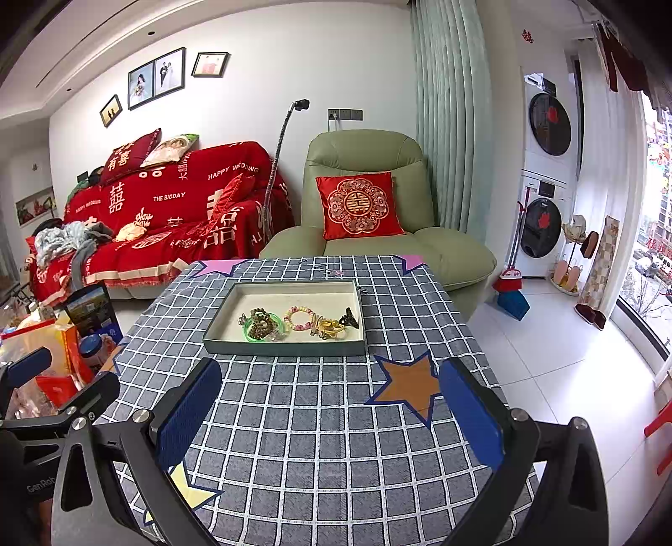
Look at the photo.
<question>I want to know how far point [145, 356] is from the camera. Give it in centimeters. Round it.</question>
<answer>42 centimeters</answer>
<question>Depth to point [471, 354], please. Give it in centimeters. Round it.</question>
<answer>41 centimeters</answer>
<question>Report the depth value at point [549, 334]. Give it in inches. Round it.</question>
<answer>48 inches</answer>
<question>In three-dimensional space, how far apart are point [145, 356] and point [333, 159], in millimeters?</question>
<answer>1375 millimeters</answer>
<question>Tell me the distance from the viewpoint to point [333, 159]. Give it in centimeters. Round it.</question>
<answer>139 centimeters</answer>
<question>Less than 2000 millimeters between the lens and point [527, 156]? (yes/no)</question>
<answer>Yes</answer>
